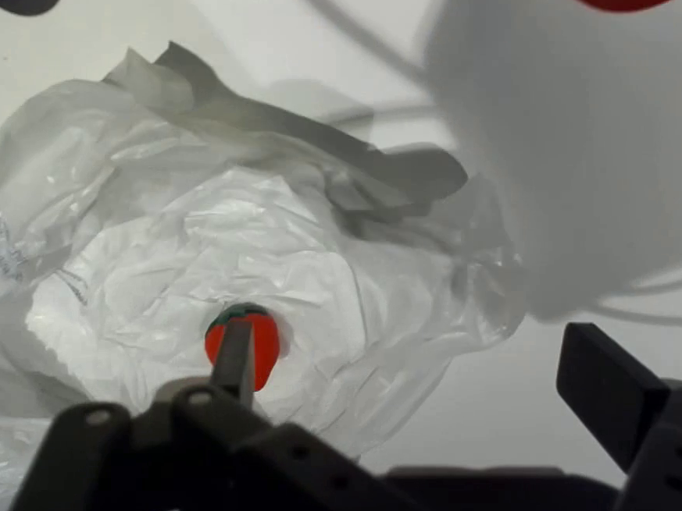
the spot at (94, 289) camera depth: 0.337 m.
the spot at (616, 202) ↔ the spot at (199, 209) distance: 0.218 m.
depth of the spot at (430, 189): 0.305 m.
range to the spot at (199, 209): 0.308 m.
